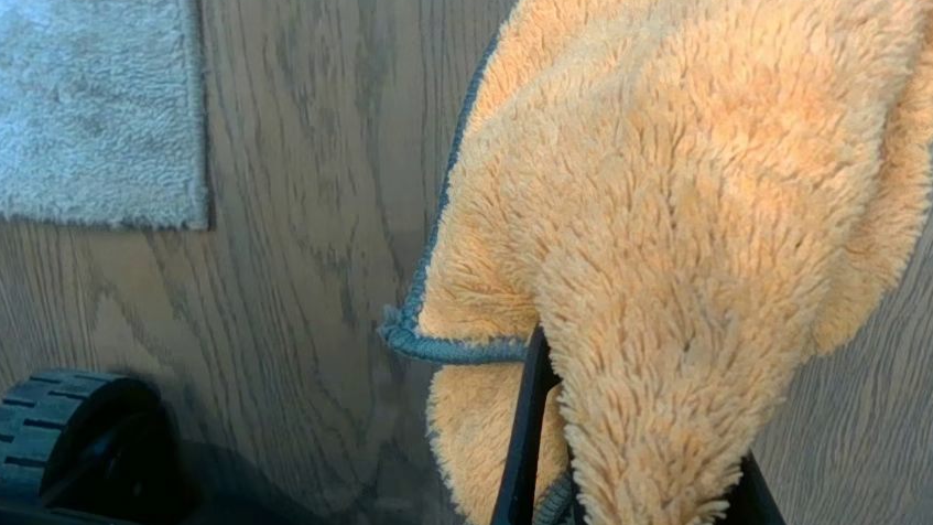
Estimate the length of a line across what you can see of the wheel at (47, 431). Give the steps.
True size ≈ 6.0 cm
Opposite edges: (12, 387), (72, 462)
Size in pixels = √((72 - 12)² + (462 - 387)²) = 96 px
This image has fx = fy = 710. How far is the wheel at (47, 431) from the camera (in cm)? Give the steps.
Distance from the camera = focal length · true size / size in pixels = 710 · 6.0 / 96 = 44.4 cm
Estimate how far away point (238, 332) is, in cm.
50.0
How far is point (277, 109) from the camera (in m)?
0.43
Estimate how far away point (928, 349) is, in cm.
47.6
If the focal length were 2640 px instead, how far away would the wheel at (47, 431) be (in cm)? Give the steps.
Distance from the camera = focal length · true size / size in pixels = 2640 · 6.0 / 96 = 165.0 cm
